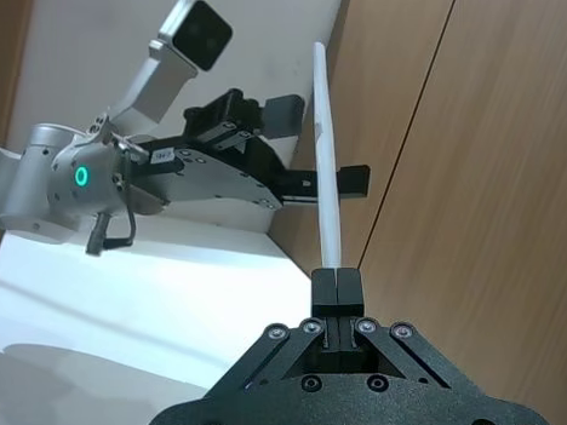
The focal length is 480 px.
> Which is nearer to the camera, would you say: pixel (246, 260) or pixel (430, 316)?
Pixel (430, 316)
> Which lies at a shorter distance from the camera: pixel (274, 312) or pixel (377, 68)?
Pixel (274, 312)
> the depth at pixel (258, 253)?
~103.7 cm
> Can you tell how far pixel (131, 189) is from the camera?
~33.6 cm
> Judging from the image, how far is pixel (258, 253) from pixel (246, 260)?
~7.4 cm
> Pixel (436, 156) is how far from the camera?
~68.5 cm
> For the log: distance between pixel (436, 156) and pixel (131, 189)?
~48.5 cm
